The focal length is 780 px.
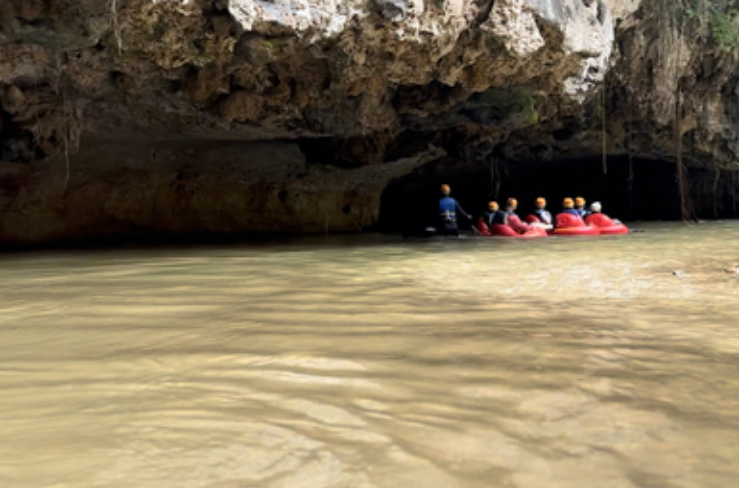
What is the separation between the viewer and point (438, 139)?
12.5 metres

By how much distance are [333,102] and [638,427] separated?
8292mm

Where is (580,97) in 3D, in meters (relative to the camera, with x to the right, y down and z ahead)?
(2.92, -2.03, 10.65)

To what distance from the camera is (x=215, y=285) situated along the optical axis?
5.25 m

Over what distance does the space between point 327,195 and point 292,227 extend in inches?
32.9

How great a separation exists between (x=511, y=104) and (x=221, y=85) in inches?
159

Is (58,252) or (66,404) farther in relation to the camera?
(58,252)

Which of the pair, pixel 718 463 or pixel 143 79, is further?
pixel 143 79

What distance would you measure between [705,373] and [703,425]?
606 millimetres

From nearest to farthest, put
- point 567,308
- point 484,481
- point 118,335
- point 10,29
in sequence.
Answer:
point 484,481, point 118,335, point 567,308, point 10,29

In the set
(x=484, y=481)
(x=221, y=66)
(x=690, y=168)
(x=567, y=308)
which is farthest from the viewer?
(x=690, y=168)

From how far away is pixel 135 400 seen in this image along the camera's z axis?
2.39m

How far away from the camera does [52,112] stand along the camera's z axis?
9131mm

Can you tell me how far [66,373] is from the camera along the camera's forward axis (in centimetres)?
274

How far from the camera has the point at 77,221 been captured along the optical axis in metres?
10.9

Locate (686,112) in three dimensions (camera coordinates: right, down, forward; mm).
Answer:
(5229, -2176, 12716)

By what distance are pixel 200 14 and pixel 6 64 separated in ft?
7.04

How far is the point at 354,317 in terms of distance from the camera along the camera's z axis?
12.6ft

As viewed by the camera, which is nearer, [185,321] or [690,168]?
[185,321]

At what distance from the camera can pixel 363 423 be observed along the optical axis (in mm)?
2135

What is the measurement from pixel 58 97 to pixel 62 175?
196 centimetres

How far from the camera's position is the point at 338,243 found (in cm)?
976

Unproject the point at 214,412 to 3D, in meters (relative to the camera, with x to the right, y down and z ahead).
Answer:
(-0.44, 0.48, 2.27)
